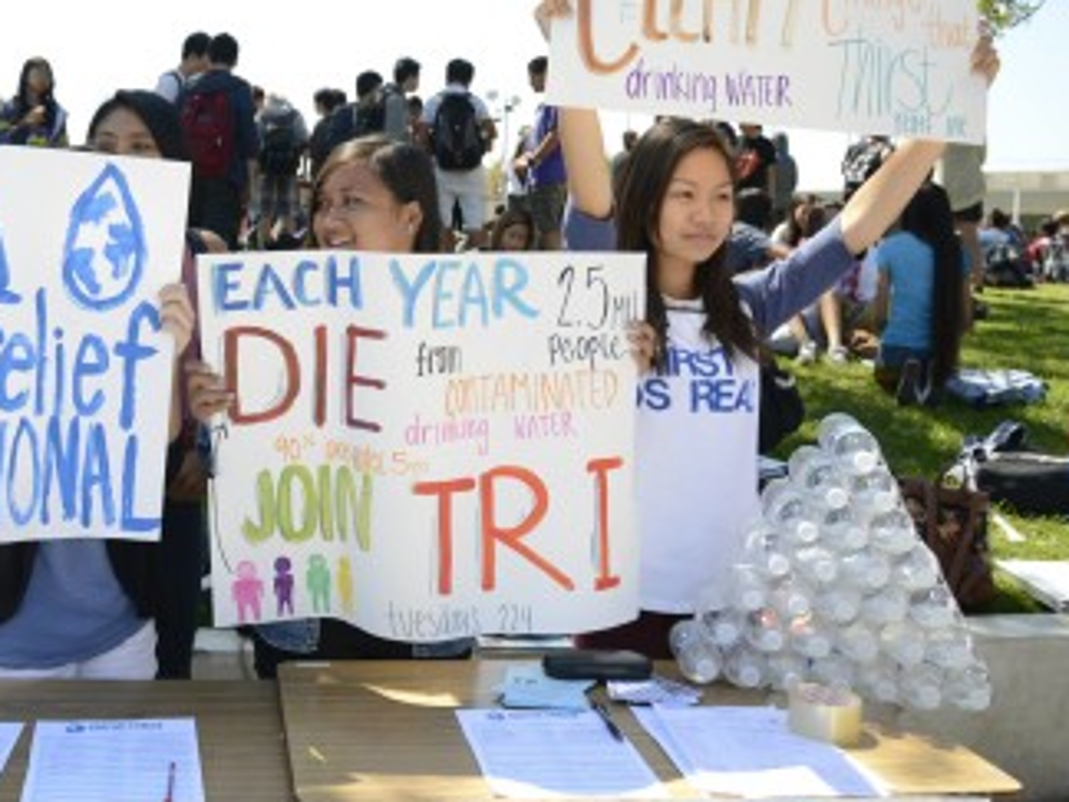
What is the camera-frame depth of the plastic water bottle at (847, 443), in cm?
274.2
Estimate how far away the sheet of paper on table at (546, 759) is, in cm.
234.2
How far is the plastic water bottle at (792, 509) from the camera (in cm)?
268.3
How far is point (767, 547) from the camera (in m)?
2.662
